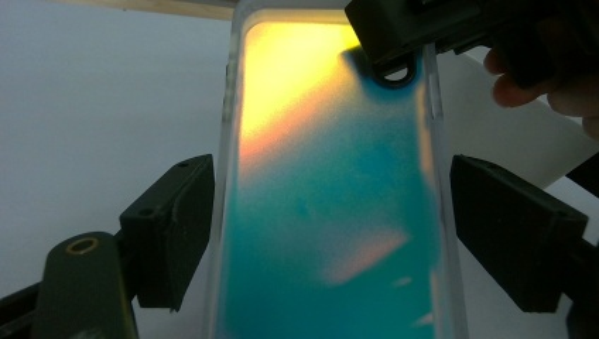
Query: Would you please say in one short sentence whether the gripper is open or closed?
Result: The gripper is open.
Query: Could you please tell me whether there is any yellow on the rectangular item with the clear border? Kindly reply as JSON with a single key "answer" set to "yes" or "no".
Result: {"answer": "yes"}
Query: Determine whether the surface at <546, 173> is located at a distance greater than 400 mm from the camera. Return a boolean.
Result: false
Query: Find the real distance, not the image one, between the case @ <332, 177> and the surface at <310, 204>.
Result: It's about 11 mm.
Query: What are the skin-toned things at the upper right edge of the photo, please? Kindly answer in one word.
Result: Fingers
